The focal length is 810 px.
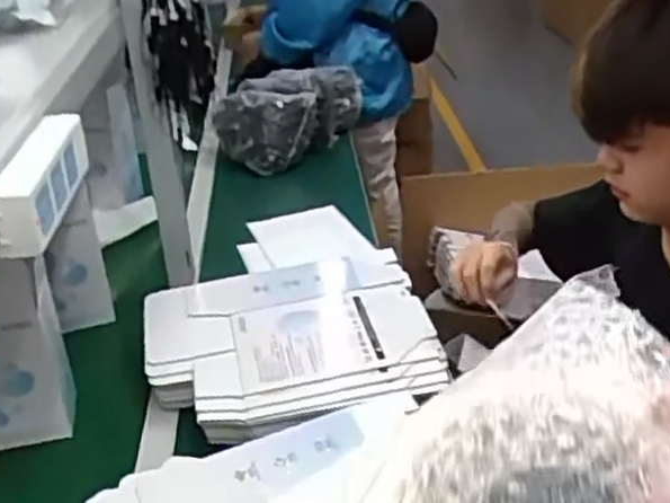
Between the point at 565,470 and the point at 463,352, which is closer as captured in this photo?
the point at 565,470

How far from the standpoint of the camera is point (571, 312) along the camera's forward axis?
1.030 feet

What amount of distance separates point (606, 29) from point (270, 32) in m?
1.433

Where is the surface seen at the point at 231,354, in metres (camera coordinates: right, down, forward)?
(-0.127, 0.127, 0.990)

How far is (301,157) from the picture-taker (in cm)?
172.1

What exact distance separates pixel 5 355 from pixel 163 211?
41.4 cm

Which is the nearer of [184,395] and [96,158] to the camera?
[184,395]

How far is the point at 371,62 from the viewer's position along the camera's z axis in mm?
1972

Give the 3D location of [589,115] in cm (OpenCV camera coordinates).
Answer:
(23.3, -12.4, 74.2)

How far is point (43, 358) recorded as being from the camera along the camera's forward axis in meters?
0.927

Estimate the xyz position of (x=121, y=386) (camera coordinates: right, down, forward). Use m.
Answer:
(-0.316, 0.199, 1.188)

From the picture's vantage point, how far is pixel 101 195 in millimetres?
1531

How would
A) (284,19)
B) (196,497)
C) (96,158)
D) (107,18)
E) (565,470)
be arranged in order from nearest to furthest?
(565,470) → (196,497) → (107,18) → (96,158) → (284,19)

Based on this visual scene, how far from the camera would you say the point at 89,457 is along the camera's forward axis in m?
1.135

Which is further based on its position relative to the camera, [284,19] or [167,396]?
[284,19]

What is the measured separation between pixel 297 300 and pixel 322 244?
297mm

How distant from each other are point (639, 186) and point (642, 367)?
514 mm

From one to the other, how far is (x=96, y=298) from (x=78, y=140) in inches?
21.91

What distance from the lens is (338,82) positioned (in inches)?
70.35

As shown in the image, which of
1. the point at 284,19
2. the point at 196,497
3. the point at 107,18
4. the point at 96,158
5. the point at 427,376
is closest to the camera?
the point at 196,497

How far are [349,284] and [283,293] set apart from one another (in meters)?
0.091

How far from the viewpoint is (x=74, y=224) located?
1134 mm

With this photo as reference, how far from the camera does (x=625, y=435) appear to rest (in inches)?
10.69
